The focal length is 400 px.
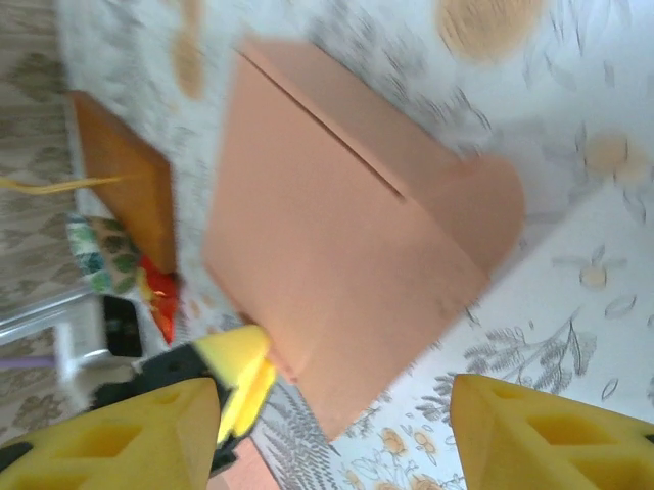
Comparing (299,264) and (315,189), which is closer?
(315,189)

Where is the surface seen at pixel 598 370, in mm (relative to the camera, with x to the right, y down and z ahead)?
(100, 47, 147)

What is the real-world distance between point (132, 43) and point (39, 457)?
0.364 metres

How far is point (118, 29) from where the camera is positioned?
1.140ft

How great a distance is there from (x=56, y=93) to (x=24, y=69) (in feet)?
0.148

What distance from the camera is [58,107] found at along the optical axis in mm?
534

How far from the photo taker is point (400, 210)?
13.4cm

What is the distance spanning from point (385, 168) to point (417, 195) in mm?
15

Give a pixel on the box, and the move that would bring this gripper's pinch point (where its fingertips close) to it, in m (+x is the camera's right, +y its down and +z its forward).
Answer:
(327,255), offset (-0.002, -0.031, 0.077)

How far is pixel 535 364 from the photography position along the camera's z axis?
16.4 cm

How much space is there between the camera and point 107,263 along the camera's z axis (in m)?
0.424

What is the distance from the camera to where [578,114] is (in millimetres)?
127

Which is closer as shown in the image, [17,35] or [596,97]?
[596,97]

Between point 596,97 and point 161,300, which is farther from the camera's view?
point 161,300

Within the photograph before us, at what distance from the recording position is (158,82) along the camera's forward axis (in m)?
0.322

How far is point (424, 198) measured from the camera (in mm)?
128

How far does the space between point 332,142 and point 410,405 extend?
158 millimetres

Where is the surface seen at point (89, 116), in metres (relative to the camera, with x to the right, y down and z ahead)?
(-0.256, -0.136, 0.420)
